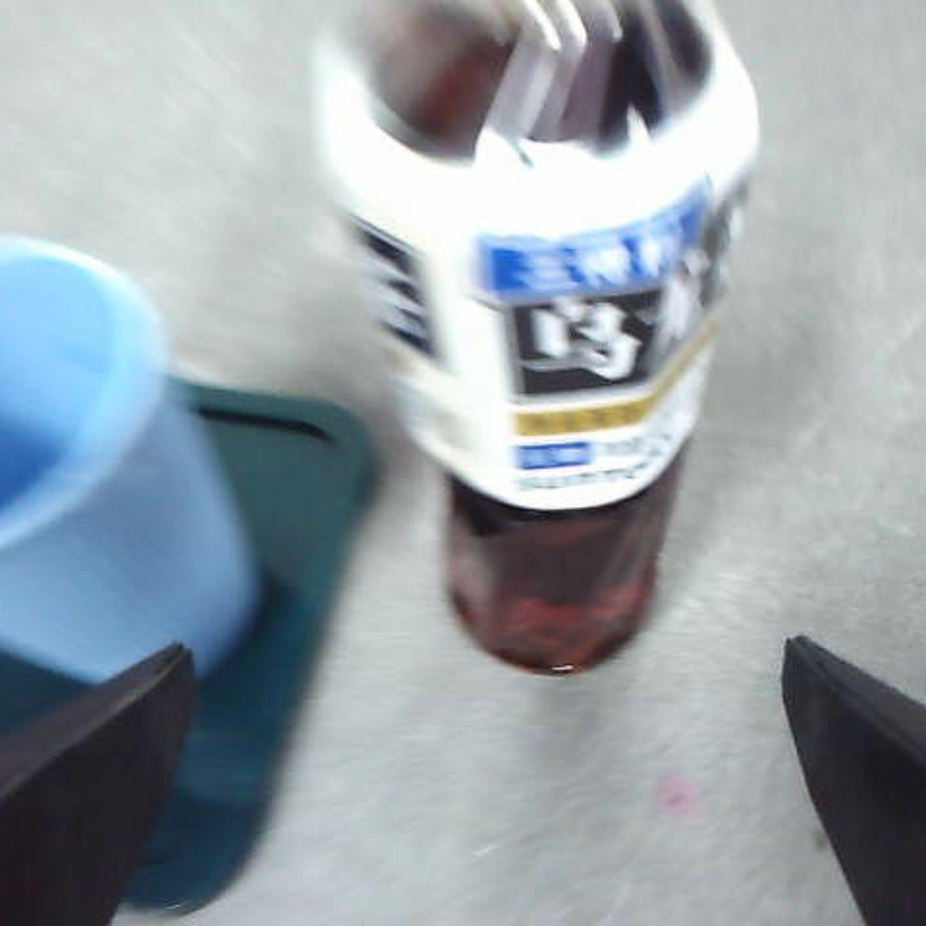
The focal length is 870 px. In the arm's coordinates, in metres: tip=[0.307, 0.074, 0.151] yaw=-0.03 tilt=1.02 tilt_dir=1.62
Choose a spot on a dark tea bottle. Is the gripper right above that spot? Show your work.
Dark tea bottle: pixel (552, 328)
Going straight down, the gripper lands at: (553, 875)
Offset right in the image: about 0.012 m
Offset up in the image: about 0.040 m
Image right, in the arm's axes = (cos(yaw), sin(yaw)) = (cos(-0.03), sin(-0.03)) = (1.000, -0.030)
Image up, in the arm's axes = (-sin(yaw), cos(yaw)) = (0.030, 1.000)
Move = offset right * image right + offset up * image up = 0.012 * (1.000, -0.030) + 0.040 * (0.030, 1.000) = (0.013, 0.040) m
Target = tip + move = (0.307, 0.074) + (0.013, 0.040) = (0.320, 0.114) m
Length of the move = sqrt(0.013^2 + 0.040^2) = 0.042 m
Lined up (within 0.02 m)? 0.042 >= 0.02, so no
